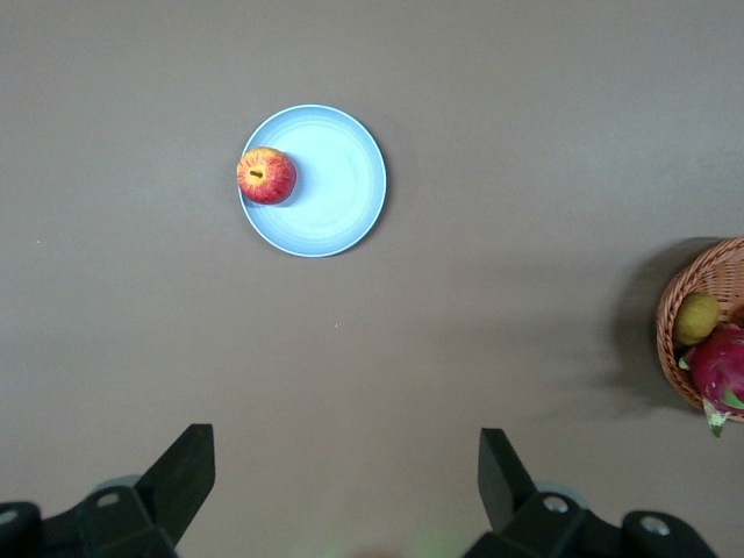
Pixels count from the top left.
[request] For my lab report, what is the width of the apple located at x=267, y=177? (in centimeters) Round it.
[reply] 7 cm.
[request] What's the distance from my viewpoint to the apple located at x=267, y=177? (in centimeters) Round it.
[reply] 57 cm.
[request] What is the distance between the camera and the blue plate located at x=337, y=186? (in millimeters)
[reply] 617 mm.
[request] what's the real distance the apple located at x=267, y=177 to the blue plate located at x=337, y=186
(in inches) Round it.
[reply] 4 in.
